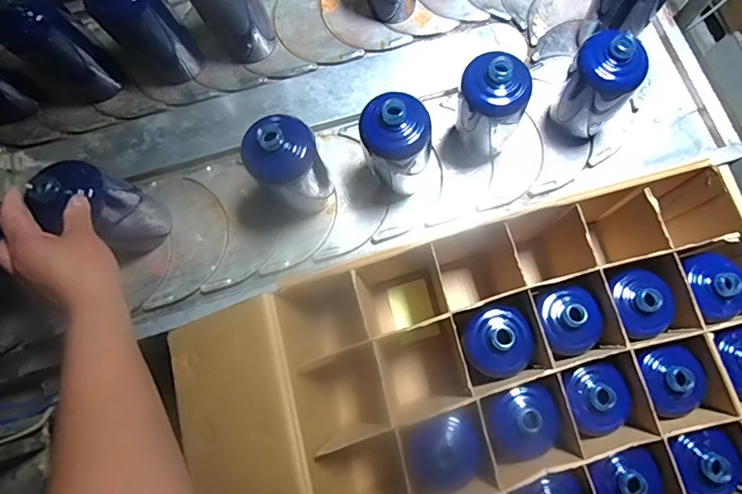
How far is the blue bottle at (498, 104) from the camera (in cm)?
60.0
